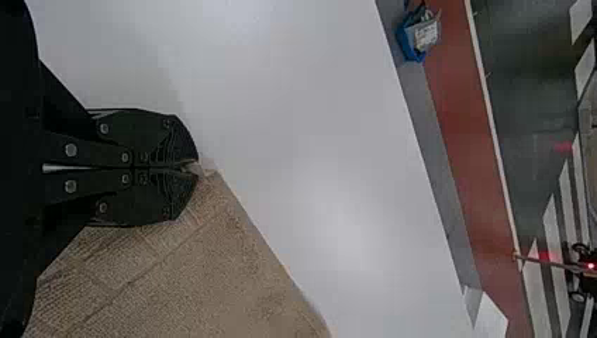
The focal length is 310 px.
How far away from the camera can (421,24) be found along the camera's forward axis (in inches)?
66.81

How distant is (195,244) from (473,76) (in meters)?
2.790

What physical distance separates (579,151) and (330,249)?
6.748m

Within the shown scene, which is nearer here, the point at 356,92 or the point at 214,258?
the point at 214,258

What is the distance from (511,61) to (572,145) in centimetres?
288.0

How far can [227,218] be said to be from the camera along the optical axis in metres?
0.220

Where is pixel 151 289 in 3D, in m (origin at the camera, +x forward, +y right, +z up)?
(0.183, -0.089, -0.074)

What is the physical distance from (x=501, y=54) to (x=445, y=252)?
125.10 inches

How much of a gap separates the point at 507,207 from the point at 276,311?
11.150ft

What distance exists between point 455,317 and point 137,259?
46.5 cm

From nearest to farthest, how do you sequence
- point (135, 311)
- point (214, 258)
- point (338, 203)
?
1. point (135, 311)
2. point (214, 258)
3. point (338, 203)

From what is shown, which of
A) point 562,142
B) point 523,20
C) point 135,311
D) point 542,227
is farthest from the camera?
point 562,142

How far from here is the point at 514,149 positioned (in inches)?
120.81

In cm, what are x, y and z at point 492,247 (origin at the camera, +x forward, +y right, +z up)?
(269.5, 172.4, -70.9)

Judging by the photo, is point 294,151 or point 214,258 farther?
point 294,151

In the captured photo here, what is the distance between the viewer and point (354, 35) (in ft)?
1.004

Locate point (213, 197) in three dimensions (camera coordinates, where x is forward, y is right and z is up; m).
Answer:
(0.213, -0.060, -0.021)

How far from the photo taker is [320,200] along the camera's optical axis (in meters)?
0.280

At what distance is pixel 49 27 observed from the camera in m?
0.158

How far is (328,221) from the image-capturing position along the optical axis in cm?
28.6

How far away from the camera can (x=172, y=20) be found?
196mm

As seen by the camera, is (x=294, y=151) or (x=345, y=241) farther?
(x=345, y=241)

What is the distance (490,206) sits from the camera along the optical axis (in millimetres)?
2673
